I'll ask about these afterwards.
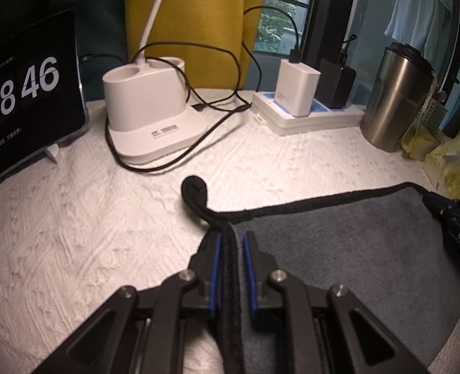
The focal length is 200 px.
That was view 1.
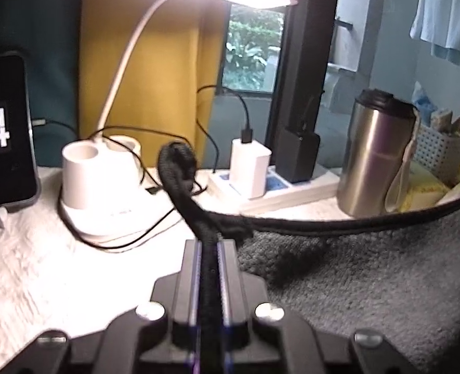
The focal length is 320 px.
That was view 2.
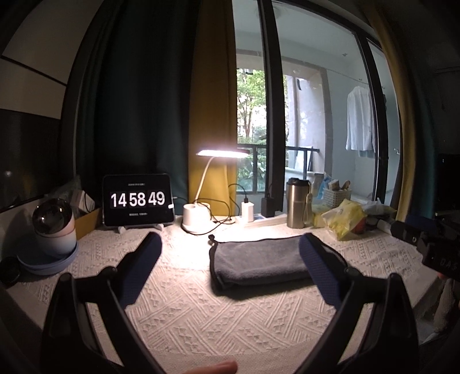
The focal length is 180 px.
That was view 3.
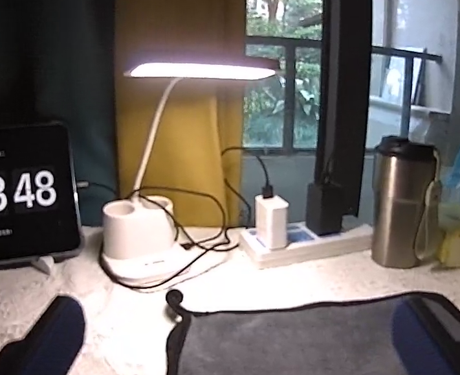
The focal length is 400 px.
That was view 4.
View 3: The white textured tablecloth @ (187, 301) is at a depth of 9.5 inches.
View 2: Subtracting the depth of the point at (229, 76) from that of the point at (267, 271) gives -78.7 inches.
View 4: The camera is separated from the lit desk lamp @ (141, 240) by 19.0 inches.
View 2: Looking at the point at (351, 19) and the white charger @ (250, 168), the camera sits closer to the white charger @ (250, 168).
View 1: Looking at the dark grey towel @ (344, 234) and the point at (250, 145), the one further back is the point at (250, 145).
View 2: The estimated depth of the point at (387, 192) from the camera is 15.3 inches.
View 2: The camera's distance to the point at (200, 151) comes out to 16.6 inches.
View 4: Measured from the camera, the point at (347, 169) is 27.1 inches away.
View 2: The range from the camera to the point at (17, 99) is 11.7 inches.
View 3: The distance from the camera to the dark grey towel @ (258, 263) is 13.8 inches.
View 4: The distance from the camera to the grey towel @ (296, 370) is 12.0 inches.
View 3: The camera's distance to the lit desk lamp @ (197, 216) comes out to 22.1 inches.
